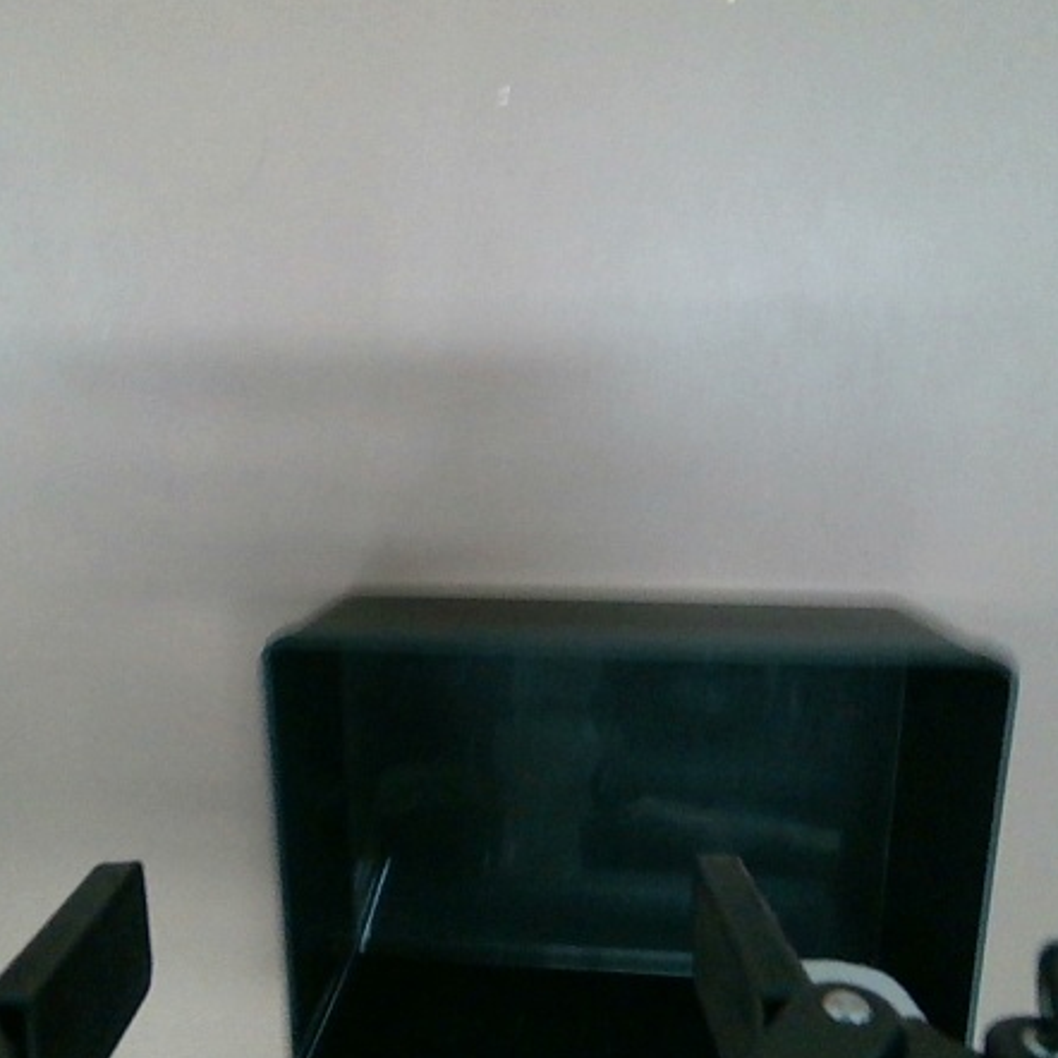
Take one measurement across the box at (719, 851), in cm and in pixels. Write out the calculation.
Real size: about 32.4 cm
Edge pixels: (278, 840), (989, 859)
Size in the image = sqrt((989 - 278)^2 + (859 - 840)^2) = 711 px
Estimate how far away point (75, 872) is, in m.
0.57
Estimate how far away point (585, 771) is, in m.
0.50
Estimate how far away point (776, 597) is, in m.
0.48
